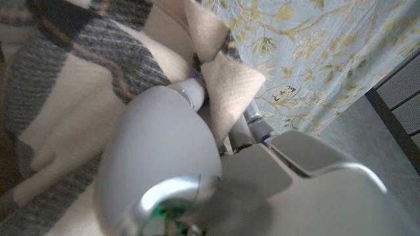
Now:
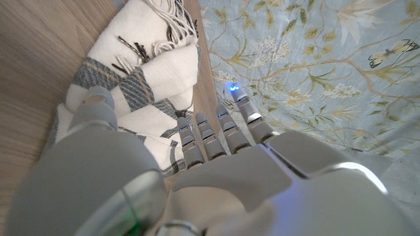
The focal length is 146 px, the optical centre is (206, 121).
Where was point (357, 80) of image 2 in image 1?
[270, 108]
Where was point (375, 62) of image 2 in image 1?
[276, 98]
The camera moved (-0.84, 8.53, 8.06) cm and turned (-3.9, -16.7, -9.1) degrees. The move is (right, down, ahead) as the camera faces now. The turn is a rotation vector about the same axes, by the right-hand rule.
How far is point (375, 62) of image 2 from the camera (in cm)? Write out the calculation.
In image 1: (276, 98)
Lens distortion: small, but non-square pixels can throw off triangulation
Estimated depth ≈ 41.1 cm
